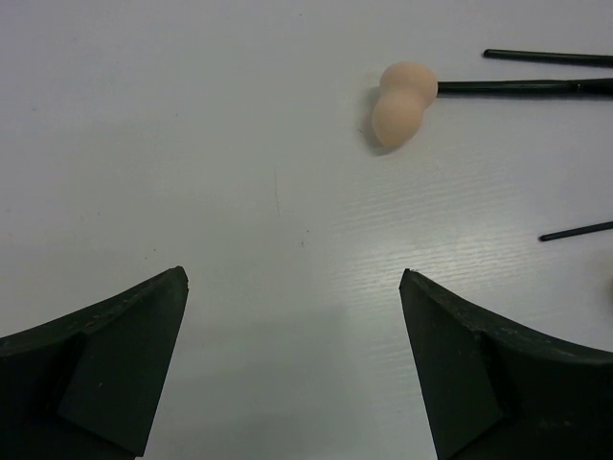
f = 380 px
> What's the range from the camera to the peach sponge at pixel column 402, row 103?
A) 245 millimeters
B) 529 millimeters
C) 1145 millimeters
A
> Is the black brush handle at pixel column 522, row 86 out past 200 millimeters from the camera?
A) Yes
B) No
A
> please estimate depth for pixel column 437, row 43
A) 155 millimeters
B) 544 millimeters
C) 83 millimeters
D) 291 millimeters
D
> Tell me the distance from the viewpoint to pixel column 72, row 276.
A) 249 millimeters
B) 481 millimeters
A
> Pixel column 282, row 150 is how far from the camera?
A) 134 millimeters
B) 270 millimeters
B
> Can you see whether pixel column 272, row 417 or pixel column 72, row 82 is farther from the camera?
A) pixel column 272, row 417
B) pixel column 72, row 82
B
